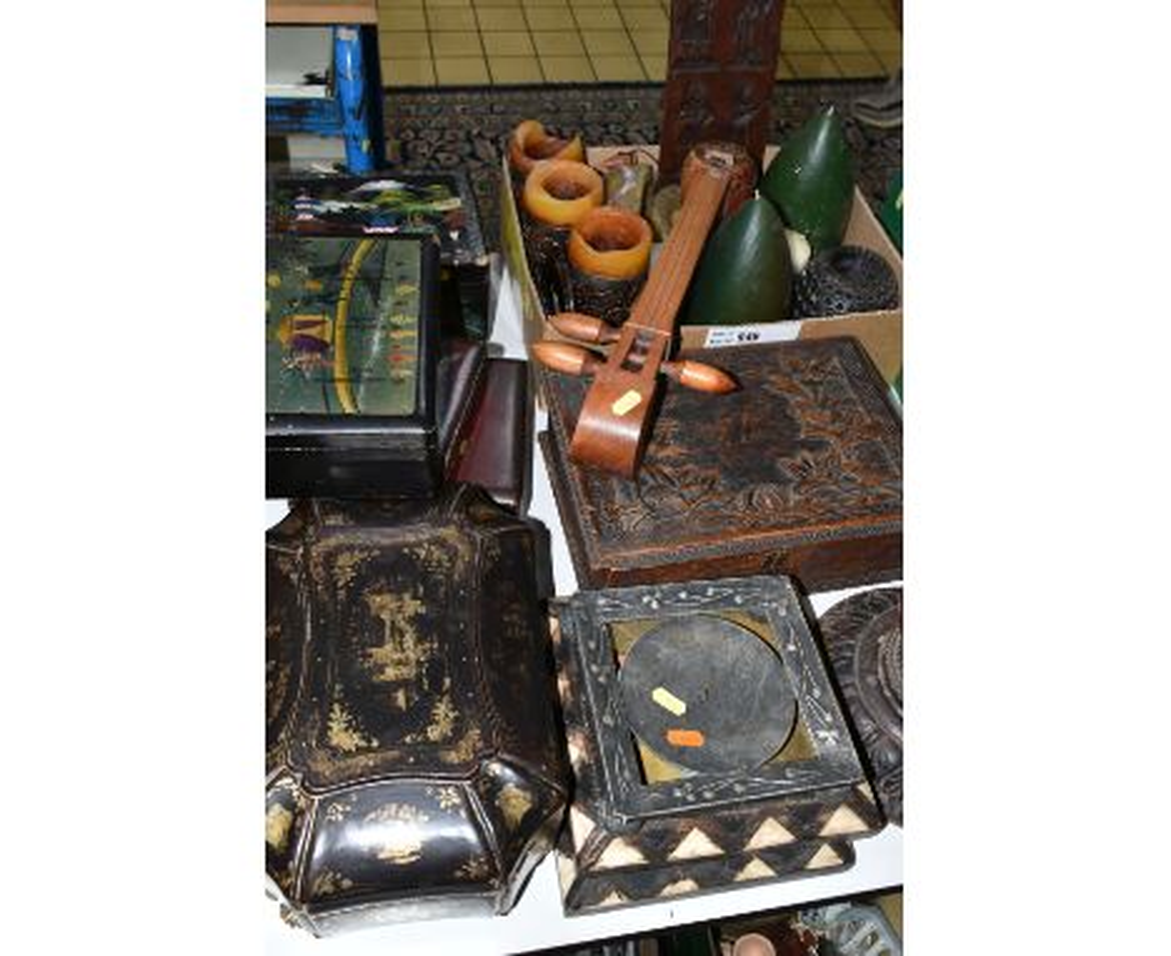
Question: Teleop here, how wide is the wooden box with inlaid lid at pixel (701,744) so I can set the jaws?
Options: 20.8 cm | 13.7 cm
Answer: 20.8 cm

Question: How wide must the gripper open to fit around the round wooden disc at pixel (706,694)?
Options: 12.2 cm | 6.7 cm
Answer: 12.2 cm

Question: how long the cardboard box at pixel (711,336) in real life
Options: 35.9 cm | 20.6 cm
Answer: 35.9 cm

Question: Depth-wise, the round wooden disc at pixel (706,694) or the cardboard box at pixel (711,336): which comes first?
Options: the round wooden disc | the cardboard box
Answer: the round wooden disc

